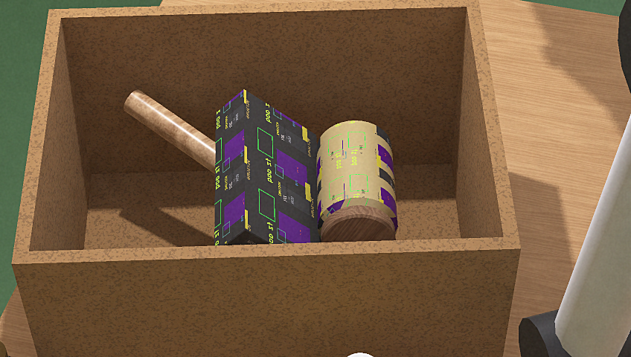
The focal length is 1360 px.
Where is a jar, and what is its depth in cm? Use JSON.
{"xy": [356, 184], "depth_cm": 119.1}
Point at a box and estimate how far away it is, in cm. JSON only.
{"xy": [263, 176], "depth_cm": 119.9}
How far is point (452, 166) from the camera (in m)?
1.415
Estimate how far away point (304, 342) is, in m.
1.157
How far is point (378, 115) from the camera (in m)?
1.366
